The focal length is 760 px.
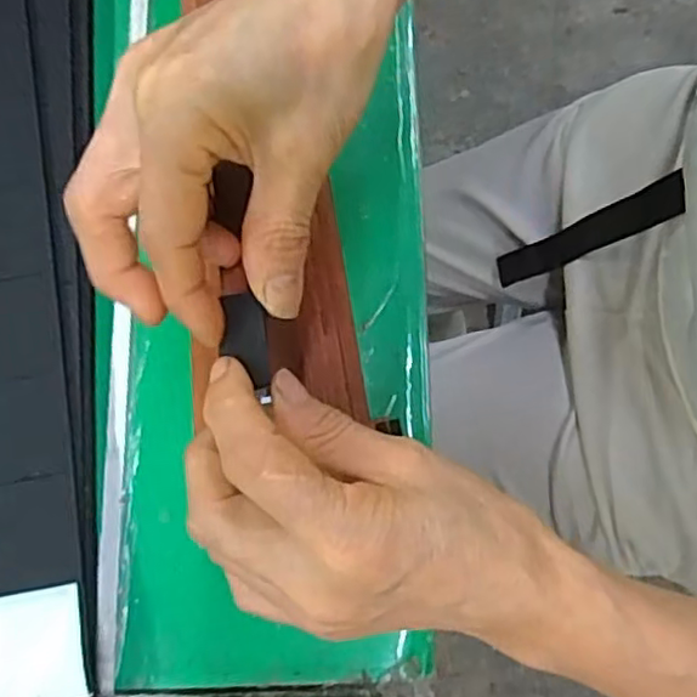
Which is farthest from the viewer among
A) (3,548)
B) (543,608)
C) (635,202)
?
(635,202)

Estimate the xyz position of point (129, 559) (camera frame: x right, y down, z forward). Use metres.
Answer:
(-0.105, 0.102, 0.370)

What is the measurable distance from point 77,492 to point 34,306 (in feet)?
0.305

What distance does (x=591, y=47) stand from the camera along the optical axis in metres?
1.192

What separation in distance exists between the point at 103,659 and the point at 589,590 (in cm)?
24.0

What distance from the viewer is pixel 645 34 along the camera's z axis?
3.908ft

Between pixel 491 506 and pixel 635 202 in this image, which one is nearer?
pixel 491 506

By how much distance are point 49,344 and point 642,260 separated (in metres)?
0.366

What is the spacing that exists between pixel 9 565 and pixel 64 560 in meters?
0.024

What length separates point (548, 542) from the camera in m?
0.233

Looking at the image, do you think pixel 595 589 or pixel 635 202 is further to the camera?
pixel 635 202

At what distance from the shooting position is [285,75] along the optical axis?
209 mm

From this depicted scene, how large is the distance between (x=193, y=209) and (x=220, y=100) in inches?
1.23

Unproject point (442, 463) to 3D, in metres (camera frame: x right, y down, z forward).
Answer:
(0.030, 0.036, 0.233)

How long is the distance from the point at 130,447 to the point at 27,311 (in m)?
0.083

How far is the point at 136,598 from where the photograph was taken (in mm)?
365

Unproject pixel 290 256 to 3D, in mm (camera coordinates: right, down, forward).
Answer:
(-17, -28, 235)

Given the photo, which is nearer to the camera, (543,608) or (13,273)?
(543,608)

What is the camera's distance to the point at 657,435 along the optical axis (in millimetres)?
458

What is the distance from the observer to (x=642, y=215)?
1.451ft

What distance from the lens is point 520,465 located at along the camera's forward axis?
0.517 m

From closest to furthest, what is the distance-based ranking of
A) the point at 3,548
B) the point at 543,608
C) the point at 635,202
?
the point at 543,608, the point at 3,548, the point at 635,202

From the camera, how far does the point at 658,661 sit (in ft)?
0.756
